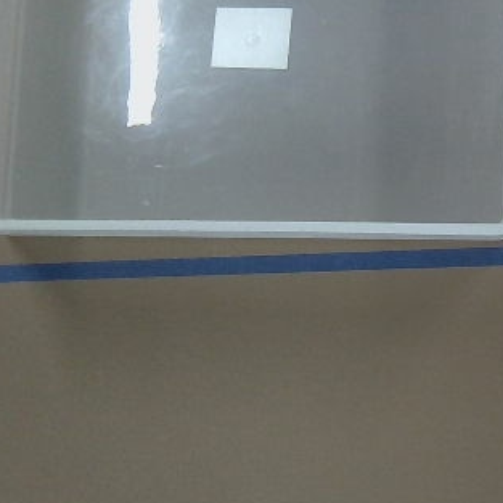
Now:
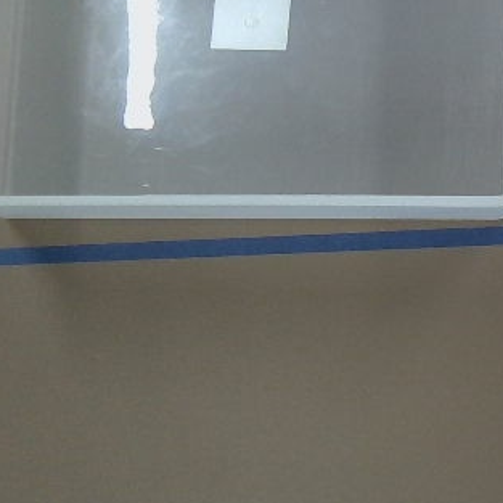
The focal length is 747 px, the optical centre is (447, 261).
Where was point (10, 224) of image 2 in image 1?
[10, 241]
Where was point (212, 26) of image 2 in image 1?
[213, 44]
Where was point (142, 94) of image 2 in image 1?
[143, 111]
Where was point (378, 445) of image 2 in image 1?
[378, 465]
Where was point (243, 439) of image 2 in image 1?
[243, 458]
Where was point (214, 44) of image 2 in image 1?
[215, 62]
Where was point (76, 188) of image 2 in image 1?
[76, 206]
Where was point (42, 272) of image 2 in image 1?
[42, 289]
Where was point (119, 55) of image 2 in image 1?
[120, 72]
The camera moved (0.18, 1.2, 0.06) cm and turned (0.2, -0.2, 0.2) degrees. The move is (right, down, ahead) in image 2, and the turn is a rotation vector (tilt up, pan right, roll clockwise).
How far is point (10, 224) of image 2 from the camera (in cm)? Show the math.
Match in image 1: (10, 241)
Lens distortion: small
With the camera's turn undone = (10, 241) rotated by (-0.2, 0.2, -0.2) degrees = (13, 245)
Parallax in y = 245 − 224 = 21 px
Pixels from centre = 245 − 261 = -16 px
Depth = (focal length × move down − pixels from centre × move ahead) ÷ parallax = (747 × 1.2 − (-16) × 0.06) ÷ 21 = (896.4 − (-0.96)) ÷ 21 = 897.36 ÷ 21 = 42.7 cm
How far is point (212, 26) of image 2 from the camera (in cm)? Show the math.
Match in image 1: (213, 44)
Lens distortion: small
With the camera's turn undone = (213, 44) rotated by (-0.2, 0.2, -0.2) degrees = (215, 48)
Parallax in y = 48 − 26 = 22 px
Pixels from centre = 48 − 261 = -213 px
Depth = (focal length × move down − pixels from centre × move ahead) ÷ parallax = (747 × 1.2 − (-213) × 0.06) ÷ 22 = (896.4 − (-12.78)) ÷ 22 = 909.18 ÷ 22 = 41.3 cm
